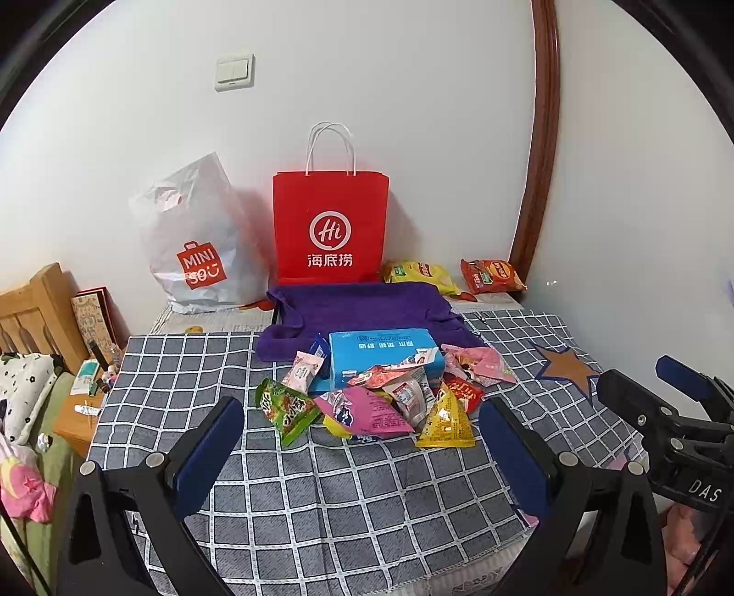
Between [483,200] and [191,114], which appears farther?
[483,200]

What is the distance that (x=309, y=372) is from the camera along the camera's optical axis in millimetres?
384

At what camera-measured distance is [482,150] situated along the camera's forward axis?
59.5cm

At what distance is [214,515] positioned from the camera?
21.4 cm

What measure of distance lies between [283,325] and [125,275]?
1.828ft

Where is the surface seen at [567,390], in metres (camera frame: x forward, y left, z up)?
(0.382, -0.357, -0.124)

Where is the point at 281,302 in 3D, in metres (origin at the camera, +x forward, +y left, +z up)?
(0.546, 0.160, 0.032)

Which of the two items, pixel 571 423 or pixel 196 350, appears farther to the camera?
pixel 196 350

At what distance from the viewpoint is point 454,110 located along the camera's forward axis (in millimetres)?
523

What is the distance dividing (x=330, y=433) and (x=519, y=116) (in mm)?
873

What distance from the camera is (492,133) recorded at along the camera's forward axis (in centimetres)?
56.7

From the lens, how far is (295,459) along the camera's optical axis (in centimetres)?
28.7

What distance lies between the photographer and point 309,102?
46.9cm

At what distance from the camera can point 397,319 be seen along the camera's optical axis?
56.1 centimetres

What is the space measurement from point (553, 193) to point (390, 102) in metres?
0.508

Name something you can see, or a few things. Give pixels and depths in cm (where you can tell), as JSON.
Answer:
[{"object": "pale pink packet", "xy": [477, 364], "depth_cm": 39.3}, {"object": "white plastic bag", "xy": [197, 243], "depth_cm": 46.2}, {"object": "blue box", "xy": [383, 353], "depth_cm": 38.3}, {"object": "purple cloth bag", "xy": [362, 307], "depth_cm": 59.1}, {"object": "wooden headboard", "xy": [32, 307]}, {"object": "yellow triangular packet", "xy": [445, 419], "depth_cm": 31.1}]

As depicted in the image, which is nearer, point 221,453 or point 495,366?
point 221,453

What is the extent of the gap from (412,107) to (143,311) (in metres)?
0.910
